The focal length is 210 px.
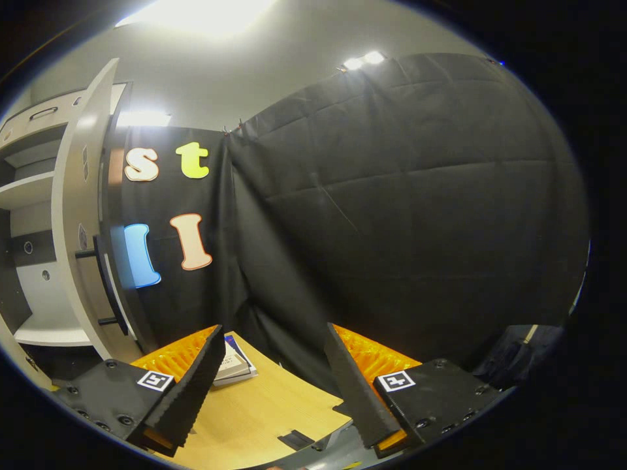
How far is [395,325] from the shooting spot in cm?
64.0

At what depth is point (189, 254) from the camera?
880mm

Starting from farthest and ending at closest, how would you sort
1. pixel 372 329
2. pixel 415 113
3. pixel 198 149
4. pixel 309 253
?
pixel 198 149 > pixel 309 253 > pixel 372 329 > pixel 415 113

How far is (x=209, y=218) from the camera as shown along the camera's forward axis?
1020 millimetres

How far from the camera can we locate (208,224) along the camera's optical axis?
1.005 meters

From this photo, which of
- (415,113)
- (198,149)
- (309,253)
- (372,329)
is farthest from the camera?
(198,149)

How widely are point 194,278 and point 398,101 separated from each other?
124.0 centimetres

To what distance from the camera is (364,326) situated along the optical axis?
71.1 cm

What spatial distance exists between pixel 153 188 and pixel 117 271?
714 mm

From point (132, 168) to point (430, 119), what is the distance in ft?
4.128

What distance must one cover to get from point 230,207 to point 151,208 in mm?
457

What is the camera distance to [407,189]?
1.973 ft

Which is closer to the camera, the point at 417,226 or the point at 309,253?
the point at 417,226

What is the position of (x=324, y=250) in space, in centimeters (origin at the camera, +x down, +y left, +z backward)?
(6.6, -4.5, -79.4)

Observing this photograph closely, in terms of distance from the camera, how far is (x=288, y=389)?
50.5cm

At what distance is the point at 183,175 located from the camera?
0.921 metres

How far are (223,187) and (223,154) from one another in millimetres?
283

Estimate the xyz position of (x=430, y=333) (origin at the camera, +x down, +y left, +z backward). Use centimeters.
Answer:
(37.4, -42.4, -56.7)

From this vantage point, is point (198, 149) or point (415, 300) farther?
point (198, 149)

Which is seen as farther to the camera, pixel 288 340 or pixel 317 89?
pixel 288 340

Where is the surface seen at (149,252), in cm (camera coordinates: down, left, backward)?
(8.7, 70.9, -70.5)

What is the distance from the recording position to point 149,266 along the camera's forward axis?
659 mm

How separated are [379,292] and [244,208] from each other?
80.9 centimetres
